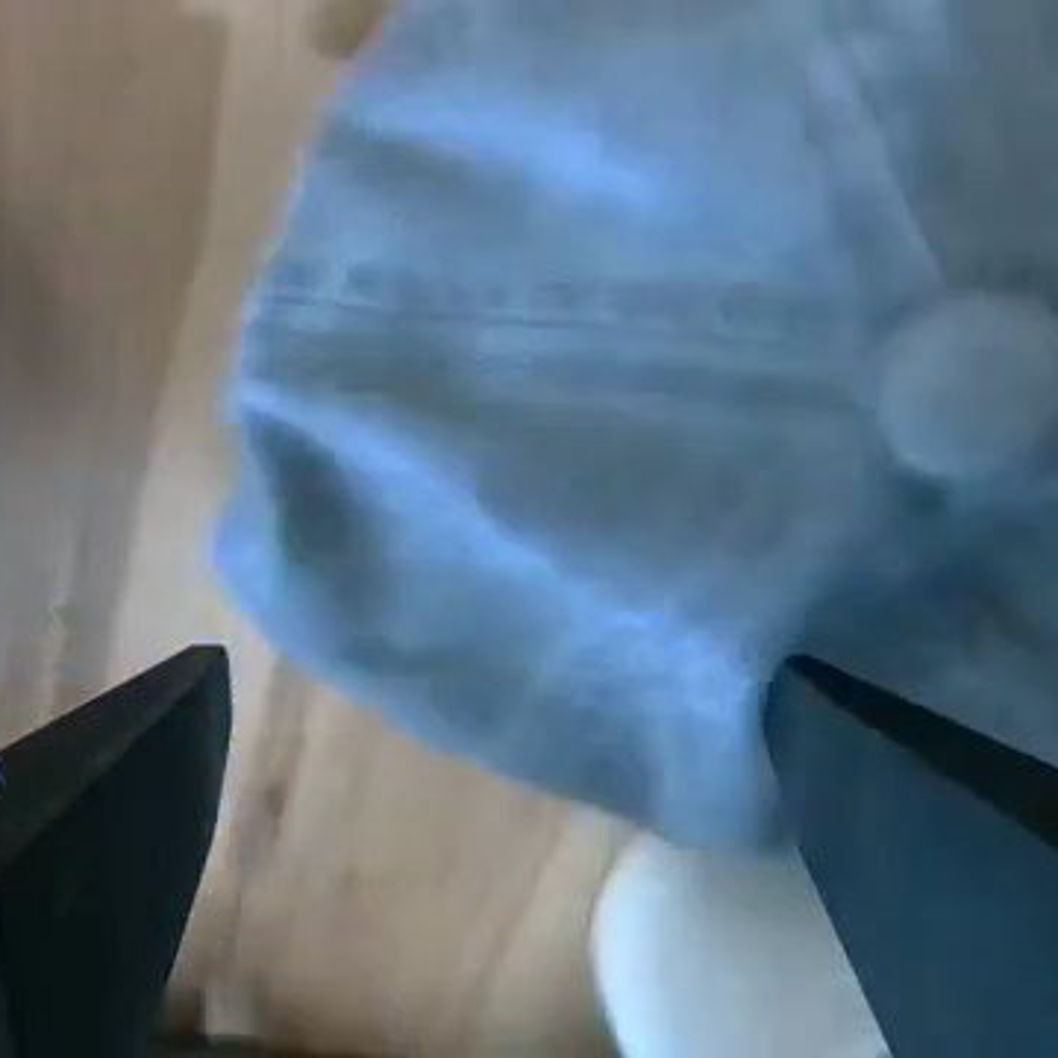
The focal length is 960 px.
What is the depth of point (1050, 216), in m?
0.103
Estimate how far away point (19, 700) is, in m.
0.195
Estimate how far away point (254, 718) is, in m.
0.206
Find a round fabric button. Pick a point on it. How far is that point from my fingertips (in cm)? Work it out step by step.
Where the fingertips would meet: at (524, 704), depth ≈ 11.0 cm
Round fabric button: at (980, 354), depth ≈ 10.2 cm
Ahead = object depth − fingertip depth = 10.2 − 11.0 = -0.8 cm
Right of the fingertips ≈ 4.9 cm
Down from the fingertips ≈ -3.9 cm
Distance = √(ahead² + right² + down²) = √((-0.8)² + 4.9² + (-3.9)²) = 6.3 cm
